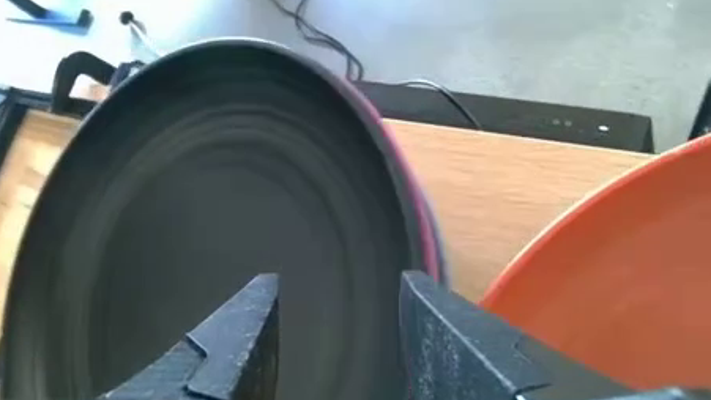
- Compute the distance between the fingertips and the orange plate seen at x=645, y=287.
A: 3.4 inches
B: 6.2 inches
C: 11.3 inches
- A
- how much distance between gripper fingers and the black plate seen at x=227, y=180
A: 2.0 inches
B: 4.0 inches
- B
